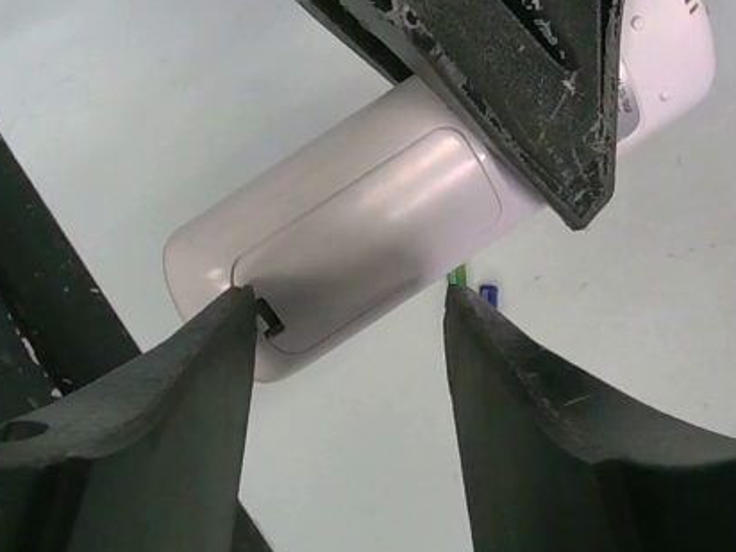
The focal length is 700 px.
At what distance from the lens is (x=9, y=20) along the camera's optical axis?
37.4 centimetres

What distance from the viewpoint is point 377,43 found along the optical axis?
164 millimetres

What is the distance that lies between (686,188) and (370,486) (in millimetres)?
267

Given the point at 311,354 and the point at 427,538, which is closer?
the point at 311,354

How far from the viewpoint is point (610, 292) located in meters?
0.406

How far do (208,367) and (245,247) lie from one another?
49mm

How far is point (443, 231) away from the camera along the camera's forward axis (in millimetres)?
154

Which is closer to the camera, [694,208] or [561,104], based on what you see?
[561,104]

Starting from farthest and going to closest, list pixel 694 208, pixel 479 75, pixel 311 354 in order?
pixel 694 208, pixel 311 354, pixel 479 75

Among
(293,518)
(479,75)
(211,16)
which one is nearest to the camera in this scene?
(479,75)

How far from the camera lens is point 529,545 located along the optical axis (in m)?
0.082

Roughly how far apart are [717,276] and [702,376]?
64 millimetres

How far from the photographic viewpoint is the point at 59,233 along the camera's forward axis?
35.3 cm

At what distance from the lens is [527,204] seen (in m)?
0.159

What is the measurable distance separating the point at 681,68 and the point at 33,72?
1.104 ft

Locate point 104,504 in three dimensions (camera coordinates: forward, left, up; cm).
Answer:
(6.3, 2.3, -2.0)

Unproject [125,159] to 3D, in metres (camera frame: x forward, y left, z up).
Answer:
(0.366, 0.129, 0.062)

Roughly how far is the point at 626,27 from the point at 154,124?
28.3 centimetres

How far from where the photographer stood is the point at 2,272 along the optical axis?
0.343 meters

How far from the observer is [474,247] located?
0.526 ft

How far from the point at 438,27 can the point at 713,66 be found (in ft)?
0.260

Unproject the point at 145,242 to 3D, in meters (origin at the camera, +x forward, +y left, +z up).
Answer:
(0.358, 0.115, 0.018)

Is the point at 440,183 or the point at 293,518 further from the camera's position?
the point at 293,518
